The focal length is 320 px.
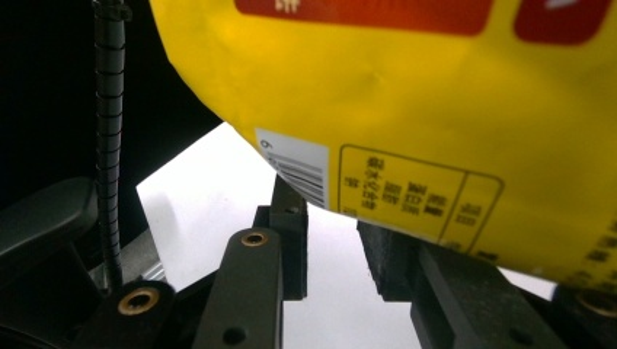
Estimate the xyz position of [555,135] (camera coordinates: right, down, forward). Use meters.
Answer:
(0.040, -0.006, 0.050)

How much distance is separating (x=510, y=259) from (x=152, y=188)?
42.7 centimetres

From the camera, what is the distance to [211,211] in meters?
0.335

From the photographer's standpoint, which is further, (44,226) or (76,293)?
(76,293)

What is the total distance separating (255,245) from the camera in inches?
2.78

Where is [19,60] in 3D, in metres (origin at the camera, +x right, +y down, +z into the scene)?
(-0.683, -0.270, 0.746)

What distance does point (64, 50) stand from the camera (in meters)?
0.780

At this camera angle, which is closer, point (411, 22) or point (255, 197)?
point (411, 22)

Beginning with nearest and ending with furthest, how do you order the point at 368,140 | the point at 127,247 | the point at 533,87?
1. the point at 533,87
2. the point at 368,140
3. the point at 127,247

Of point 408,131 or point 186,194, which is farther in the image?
point 186,194

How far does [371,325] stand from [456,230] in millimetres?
153

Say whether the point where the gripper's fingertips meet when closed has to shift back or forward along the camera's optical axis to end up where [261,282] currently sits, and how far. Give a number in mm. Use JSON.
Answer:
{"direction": "back", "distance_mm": 52}

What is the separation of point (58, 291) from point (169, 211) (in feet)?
0.398

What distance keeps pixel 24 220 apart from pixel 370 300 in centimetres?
29.6

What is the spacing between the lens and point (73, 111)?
33.83 inches

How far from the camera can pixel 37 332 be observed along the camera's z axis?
29.2 centimetres

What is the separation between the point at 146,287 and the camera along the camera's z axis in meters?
0.062

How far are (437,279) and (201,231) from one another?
29.1cm

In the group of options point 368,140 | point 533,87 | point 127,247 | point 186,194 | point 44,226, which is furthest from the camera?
point 127,247

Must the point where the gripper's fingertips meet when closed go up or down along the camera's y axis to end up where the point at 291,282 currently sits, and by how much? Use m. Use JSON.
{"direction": "down", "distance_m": 0.023}

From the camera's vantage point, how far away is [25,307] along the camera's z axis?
284 millimetres

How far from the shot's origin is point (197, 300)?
0.066 metres

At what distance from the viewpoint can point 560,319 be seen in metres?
0.057

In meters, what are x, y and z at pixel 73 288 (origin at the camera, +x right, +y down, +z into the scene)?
(-0.224, 0.110, 0.300)

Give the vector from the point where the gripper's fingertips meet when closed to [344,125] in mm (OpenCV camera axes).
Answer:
(-1, -16, -48)

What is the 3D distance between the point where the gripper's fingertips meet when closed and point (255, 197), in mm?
221

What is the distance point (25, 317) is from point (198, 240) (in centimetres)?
16.4
